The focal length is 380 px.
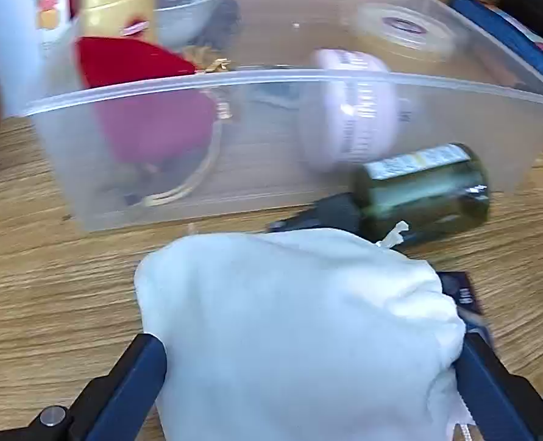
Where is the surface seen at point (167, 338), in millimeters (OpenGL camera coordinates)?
(-35, -39, -117)

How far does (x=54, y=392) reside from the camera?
114 millimetres

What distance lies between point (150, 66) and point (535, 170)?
0.898 feet

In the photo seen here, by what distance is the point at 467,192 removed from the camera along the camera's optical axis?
0.464 ft

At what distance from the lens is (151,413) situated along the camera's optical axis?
114 mm

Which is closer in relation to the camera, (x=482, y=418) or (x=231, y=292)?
(x=482, y=418)

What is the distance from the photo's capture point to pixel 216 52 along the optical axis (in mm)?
271

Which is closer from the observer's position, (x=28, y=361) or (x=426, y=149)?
(x=28, y=361)

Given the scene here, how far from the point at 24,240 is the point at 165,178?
0.084 meters

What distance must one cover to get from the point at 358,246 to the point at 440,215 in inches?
1.78

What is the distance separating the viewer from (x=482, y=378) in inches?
3.15

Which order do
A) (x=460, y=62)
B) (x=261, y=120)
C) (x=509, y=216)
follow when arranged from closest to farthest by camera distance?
(x=261, y=120) < (x=509, y=216) < (x=460, y=62)

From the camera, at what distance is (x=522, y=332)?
0.143 meters

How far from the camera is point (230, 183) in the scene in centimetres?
16.2

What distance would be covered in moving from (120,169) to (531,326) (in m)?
0.199

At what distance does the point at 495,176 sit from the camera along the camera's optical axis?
0.195m

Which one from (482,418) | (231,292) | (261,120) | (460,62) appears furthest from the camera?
(460,62)

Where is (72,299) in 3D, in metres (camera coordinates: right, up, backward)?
(-0.085, -0.032, -0.141)

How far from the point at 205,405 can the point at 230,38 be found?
0.816 feet

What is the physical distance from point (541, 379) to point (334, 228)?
120 millimetres

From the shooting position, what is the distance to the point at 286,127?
5.60 inches

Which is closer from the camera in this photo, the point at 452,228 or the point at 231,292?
the point at 231,292

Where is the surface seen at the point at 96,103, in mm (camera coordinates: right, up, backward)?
(-59, 39, -112)
